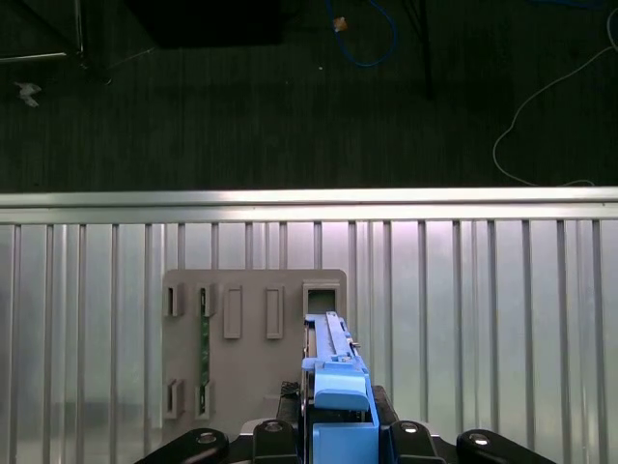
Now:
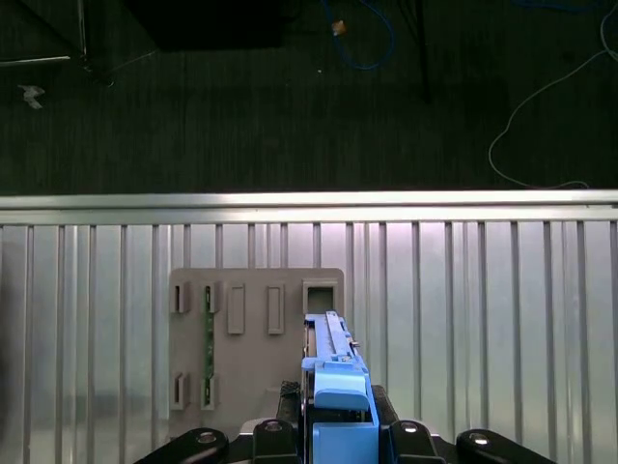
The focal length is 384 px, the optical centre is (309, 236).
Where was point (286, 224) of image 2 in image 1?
[285, 223]
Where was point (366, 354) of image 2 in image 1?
[370, 358]
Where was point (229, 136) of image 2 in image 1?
[228, 135]
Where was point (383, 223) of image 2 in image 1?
[388, 222]
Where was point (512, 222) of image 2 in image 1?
[523, 221]
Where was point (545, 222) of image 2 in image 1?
[558, 221]
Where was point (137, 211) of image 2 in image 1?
[131, 209]
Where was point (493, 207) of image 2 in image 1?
[504, 205]
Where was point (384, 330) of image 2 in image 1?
[389, 334]
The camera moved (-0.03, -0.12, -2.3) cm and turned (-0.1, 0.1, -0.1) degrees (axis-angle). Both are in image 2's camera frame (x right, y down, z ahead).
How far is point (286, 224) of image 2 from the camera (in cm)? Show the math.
Match in image 1: (285, 223)
Lens distortion: small
Without the rotation = (285, 223) rotated by (0.1, -0.1, 0.1) degrees = (284, 222)
Shift in x = 284 − 286 = -2 px, too small to triangulate
Depth by eye ≈ 46.5 cm
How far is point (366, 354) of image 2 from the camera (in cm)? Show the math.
Match in image 1: (370, 358)
Lens distortion: small
Without the rotation = (370, 358) rotated by (0.1, -0.1, 0.1) degrees = (369, 357)
Shift in x = 369 − 366 = 3 px, too small to triangulate
Depth by eye ≈ 45.8 cm
